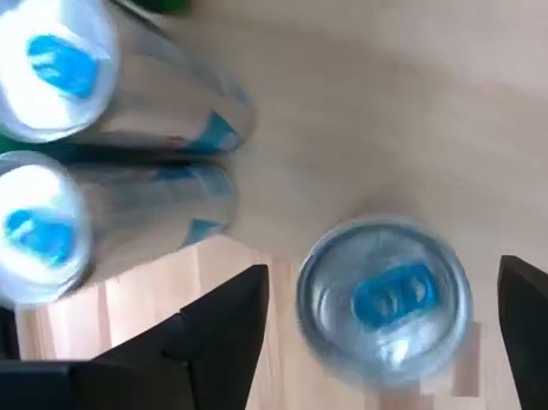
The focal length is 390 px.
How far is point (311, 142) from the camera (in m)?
0.249
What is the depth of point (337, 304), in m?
0.119
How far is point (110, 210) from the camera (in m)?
0.136
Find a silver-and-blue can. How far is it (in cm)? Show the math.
Pixel: (385, 306)
Opposite edges: (296, 301), (470, 301)
Apparent size = 470 - 296 = 174 px
Physical size ~ 5.4 cm
Distance from the camera = focal length * physical size / apparent size = 390 * 5.4 / 174 = 12.1 cm
